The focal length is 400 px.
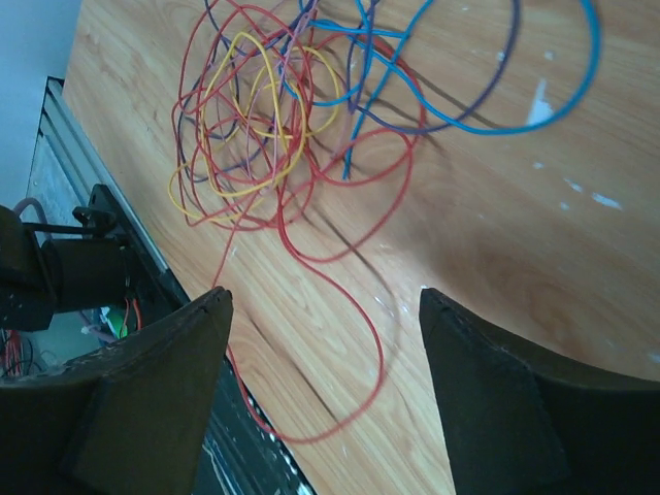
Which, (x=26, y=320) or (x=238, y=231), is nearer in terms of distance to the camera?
(x=238, y=231)

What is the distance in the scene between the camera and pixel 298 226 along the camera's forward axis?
23.5 cm

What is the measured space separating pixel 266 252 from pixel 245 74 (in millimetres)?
117

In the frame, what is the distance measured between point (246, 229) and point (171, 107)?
0.137 meters

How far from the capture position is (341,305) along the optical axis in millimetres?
216

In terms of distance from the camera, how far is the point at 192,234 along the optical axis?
306mm

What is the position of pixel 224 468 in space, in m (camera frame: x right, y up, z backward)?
(-0.073, -0.160, -0.284)

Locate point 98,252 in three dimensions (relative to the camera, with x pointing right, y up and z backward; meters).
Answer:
(-0.192, -0.006, -0.334)

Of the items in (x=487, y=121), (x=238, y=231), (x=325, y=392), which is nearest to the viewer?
(x=487, y=121)

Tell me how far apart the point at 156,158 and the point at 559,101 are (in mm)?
299

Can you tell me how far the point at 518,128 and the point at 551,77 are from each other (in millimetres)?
21

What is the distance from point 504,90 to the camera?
16.1 cm

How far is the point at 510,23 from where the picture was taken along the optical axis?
159mm

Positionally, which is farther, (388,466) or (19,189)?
(19,189)

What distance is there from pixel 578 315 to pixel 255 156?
0.196m

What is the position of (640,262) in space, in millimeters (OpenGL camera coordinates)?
(107, -6, -135)

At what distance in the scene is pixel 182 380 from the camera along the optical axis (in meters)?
0.101

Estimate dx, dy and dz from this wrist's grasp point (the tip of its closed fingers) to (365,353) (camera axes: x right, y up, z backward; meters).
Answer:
(0.026, -0.036, -0.058)

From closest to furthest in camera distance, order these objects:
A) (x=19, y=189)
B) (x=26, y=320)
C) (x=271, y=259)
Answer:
(x=271, y=259) < (x=26, y=320) < (x=19, y=189)

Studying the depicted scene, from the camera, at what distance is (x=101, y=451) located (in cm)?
6.6

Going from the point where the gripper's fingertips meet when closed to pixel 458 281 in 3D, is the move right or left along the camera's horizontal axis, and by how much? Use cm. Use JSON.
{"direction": "right", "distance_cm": 6.4}

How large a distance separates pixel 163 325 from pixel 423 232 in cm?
12.2

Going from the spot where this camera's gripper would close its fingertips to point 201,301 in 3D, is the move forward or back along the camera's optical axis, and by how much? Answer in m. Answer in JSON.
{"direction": "back", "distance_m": 0.024}

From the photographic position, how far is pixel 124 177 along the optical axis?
14.85 inches

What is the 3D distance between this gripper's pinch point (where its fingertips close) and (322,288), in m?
0.076

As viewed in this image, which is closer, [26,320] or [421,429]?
[421,429]

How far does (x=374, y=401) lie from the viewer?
205mm
